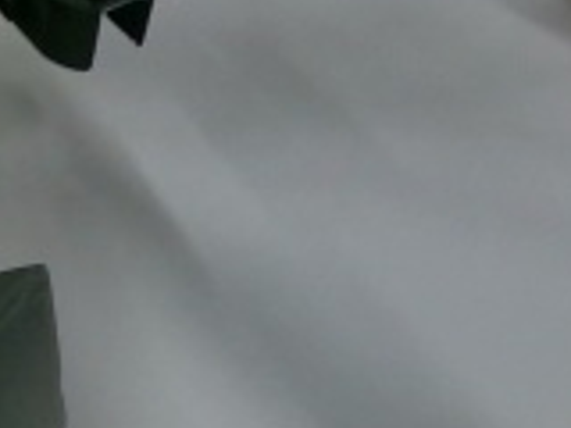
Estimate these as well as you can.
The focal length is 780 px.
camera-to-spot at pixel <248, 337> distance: 21.3cm.
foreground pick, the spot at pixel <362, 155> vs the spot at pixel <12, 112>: The spot at pixel <362, 155>.
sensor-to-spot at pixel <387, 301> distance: 21.3cm.
